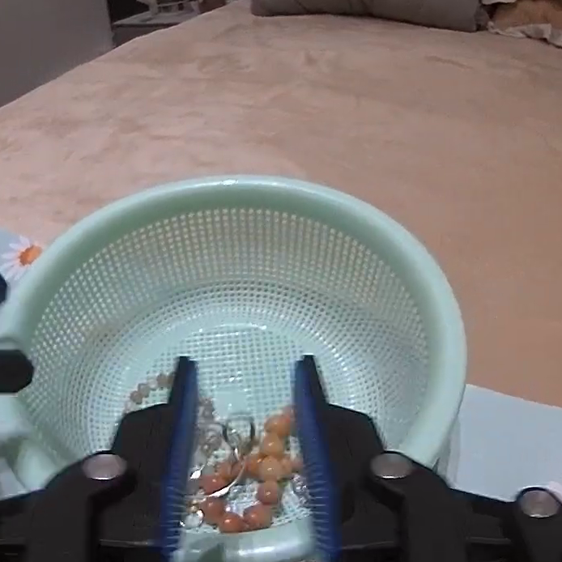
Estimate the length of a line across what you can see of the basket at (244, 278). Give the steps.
Real size ≈ 13.1 cm
Edges: (216, 178), (229, 418)
Apparent size = √((229 - 216)² + (418 - 178)²) = 240 px
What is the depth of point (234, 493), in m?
0.212
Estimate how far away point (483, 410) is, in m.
0.229
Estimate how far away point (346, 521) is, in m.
0.070
